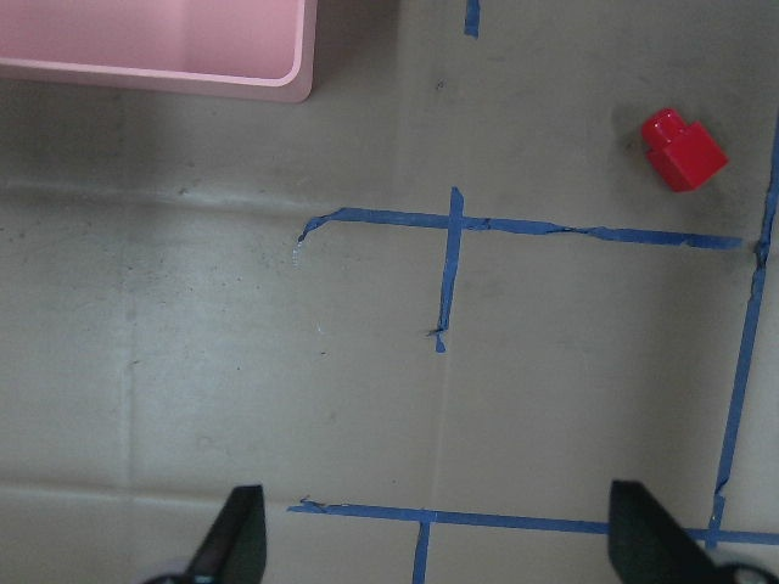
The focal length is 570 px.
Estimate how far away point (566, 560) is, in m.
0.473
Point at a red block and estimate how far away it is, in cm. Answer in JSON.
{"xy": [685, 155], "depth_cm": 39.4}
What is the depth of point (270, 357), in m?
0.447
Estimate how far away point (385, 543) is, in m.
0.470
